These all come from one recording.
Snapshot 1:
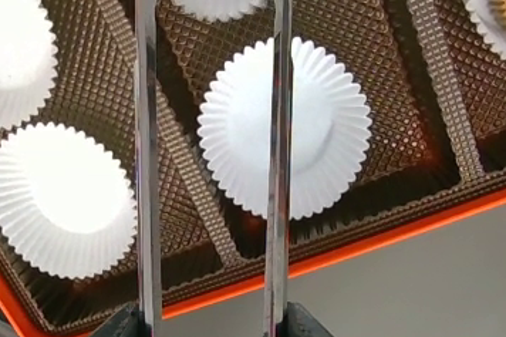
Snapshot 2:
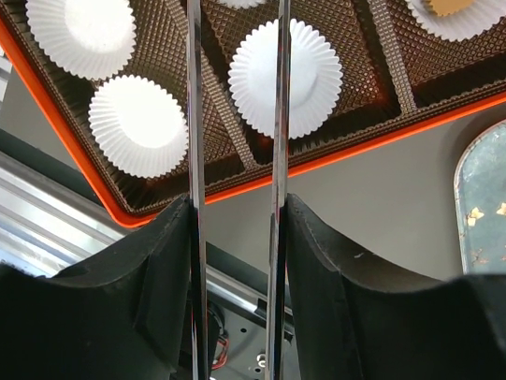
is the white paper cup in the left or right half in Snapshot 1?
Left
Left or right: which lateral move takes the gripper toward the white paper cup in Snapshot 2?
Left
